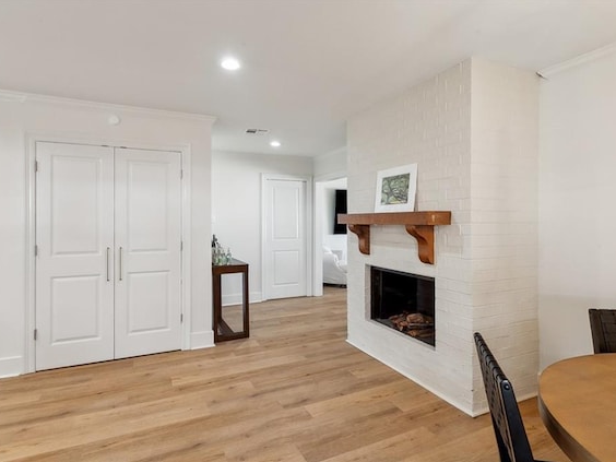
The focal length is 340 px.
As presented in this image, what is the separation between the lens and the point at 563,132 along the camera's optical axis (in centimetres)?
252

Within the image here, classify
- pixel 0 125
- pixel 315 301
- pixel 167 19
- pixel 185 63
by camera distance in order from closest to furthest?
1. pixel 167 19
2. pixel 185 63
3. pixel 0 125
4. pixel 315 301

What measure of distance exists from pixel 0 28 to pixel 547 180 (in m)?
3.68

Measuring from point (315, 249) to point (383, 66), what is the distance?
3894 mm

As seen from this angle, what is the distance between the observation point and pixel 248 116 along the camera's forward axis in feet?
11.7

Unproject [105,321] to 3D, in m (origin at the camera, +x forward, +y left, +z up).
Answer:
(3.19, 1.91, -0.85)

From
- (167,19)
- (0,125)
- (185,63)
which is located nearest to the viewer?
(167,19)

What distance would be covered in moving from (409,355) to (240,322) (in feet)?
7.73

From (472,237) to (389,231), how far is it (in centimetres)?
83

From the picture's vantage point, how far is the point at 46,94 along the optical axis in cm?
286

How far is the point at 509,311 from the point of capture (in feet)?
8.28

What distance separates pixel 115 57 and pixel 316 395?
9.06ft

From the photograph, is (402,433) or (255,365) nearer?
(402,433)

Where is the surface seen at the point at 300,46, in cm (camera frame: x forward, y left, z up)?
(215, 5, 115)

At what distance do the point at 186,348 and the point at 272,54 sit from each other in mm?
2842

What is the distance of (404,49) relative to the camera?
87.5 inches

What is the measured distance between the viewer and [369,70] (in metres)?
2.53

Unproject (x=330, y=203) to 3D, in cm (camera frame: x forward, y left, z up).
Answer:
(809, -52, 64)

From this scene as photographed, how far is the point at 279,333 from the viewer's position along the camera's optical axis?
13.2 feet

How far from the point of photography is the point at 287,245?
5.89 m

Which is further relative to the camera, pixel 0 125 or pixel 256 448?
pixel 0 125

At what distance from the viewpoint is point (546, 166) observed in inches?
103

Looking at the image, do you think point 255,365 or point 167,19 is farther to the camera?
point 255,365
